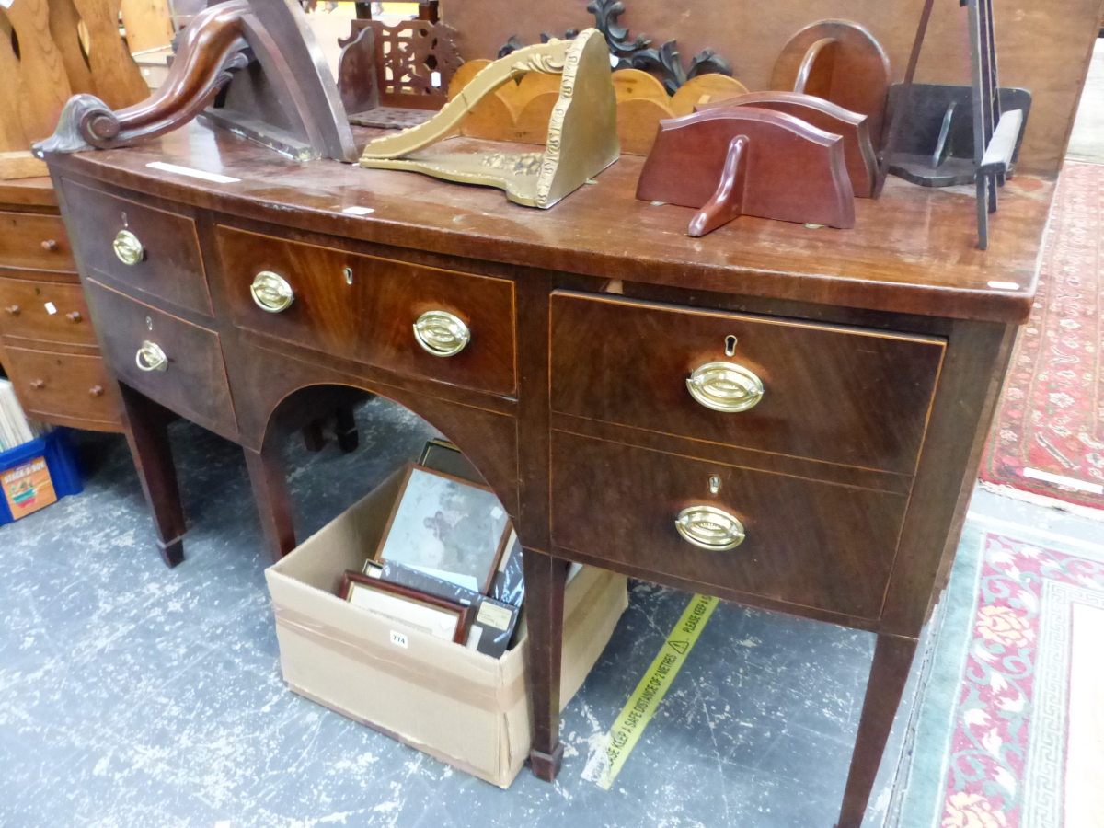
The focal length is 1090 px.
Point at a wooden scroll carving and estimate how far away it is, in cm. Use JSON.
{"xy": [510, 167], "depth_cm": 153.4}
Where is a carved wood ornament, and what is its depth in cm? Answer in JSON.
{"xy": [749, 170], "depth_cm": 135.5}
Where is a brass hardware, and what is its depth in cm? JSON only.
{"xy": [725, 386], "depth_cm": 124.8}
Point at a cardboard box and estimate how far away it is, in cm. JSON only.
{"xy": [414, 661], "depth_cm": 166.8}
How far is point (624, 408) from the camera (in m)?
1.323
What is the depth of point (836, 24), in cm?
156.9
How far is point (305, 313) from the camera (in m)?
1.505
